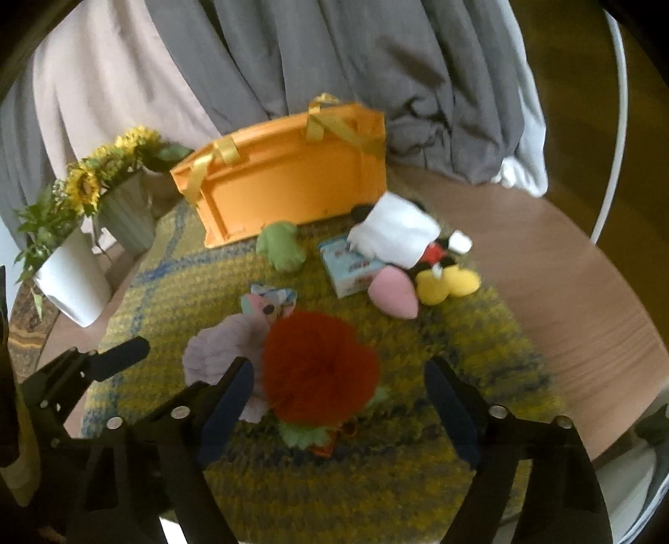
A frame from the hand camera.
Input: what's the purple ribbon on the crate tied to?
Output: the ribbon is yellow, not purple
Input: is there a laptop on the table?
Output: no, no laptop there
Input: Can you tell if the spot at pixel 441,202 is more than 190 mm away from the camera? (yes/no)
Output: yes
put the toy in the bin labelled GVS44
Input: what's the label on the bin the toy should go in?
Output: GVS44
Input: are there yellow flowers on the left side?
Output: yes, there are yellow flowers in a pot over on the left.
